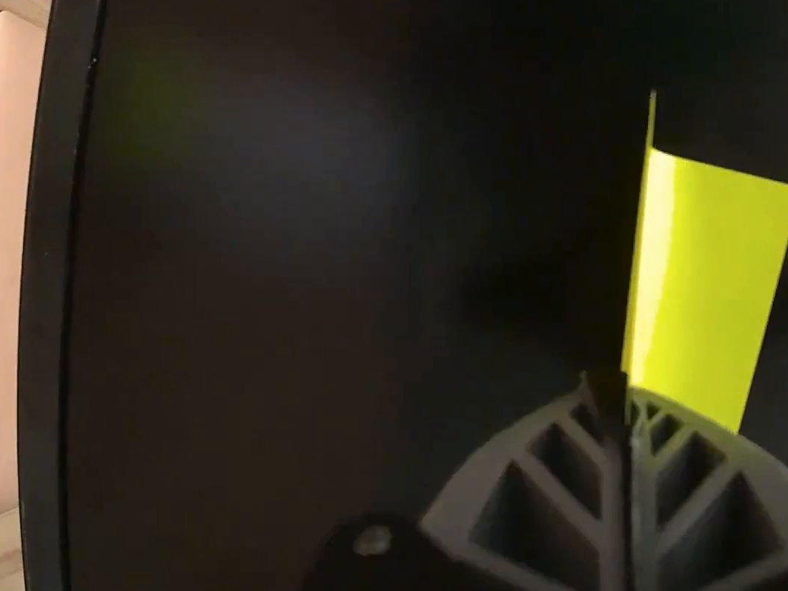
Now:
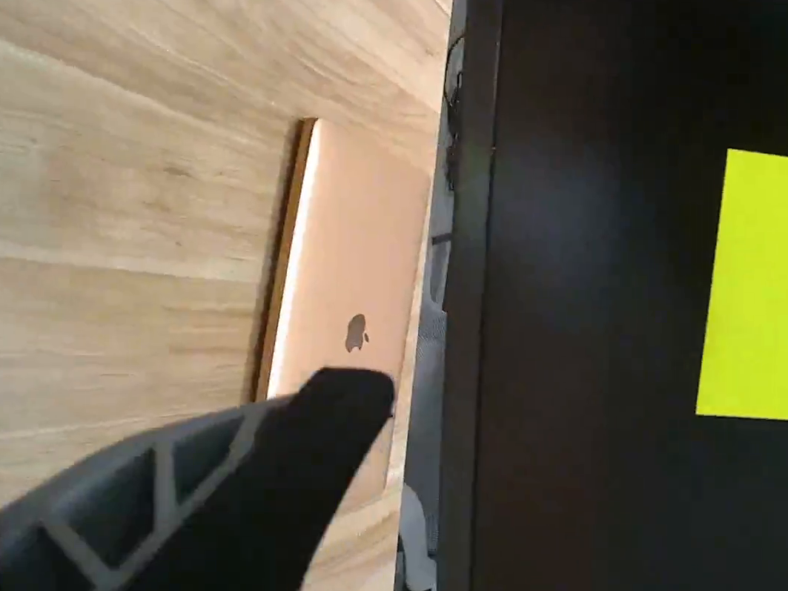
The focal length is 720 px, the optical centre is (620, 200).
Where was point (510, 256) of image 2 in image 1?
[99, 232]
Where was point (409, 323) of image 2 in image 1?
hidden
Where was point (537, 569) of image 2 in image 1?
out of view
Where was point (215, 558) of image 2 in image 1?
on the gripper
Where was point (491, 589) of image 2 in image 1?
out of view
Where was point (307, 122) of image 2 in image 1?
out of view
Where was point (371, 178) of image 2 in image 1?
hidden
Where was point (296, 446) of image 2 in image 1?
on the gripper
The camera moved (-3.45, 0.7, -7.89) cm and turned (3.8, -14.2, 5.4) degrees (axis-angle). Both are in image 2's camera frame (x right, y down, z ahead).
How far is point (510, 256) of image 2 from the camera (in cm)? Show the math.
Match in image 1: (99, 232)
Lens distortion: too large to triangulate
Estimated depth ≈ 24.7 cm
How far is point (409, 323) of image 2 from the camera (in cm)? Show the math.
Match in image 1: hidden, so can't triangulate
Estimated depth ≈ 67.9 cm
